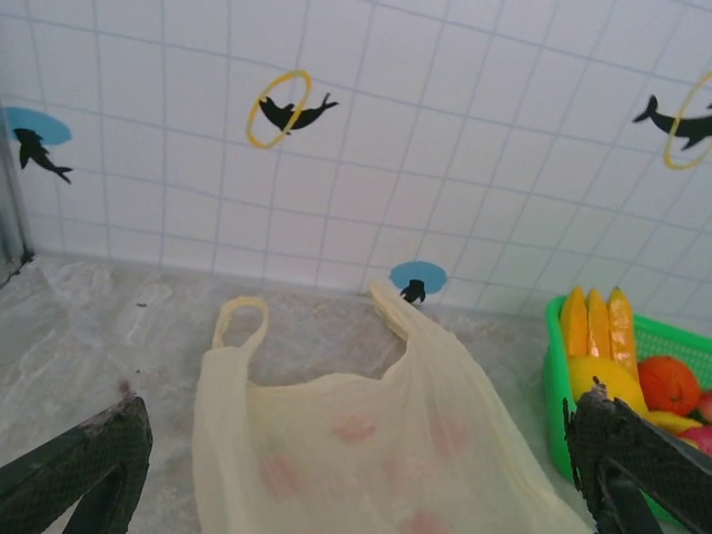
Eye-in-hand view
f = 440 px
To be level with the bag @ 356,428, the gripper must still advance 0.259m.
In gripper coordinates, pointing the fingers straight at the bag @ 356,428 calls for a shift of 0.001m left and 0.286m down.
